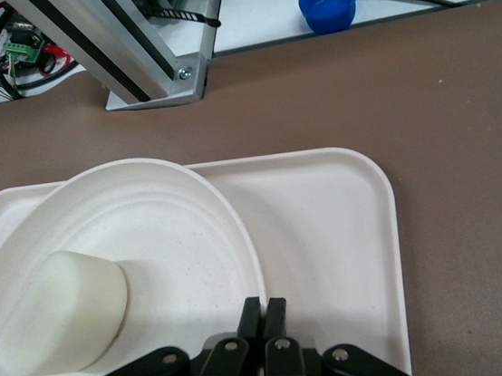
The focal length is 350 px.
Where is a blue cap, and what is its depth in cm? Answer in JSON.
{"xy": [326, 3], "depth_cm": 25.9}
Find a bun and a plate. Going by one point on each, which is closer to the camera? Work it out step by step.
Bun: at (60, 311), depth ≈ 16.8 cm
Plate: at (168, 224), depth ≈ 20.8 cm
Comparison: 16.8 < 20.8
Closer to the camera: bun
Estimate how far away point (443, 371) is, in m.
0.152
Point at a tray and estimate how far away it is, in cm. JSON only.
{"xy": [332, 215], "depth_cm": 19.1}
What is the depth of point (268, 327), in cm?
13.2
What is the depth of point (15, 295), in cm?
21.1
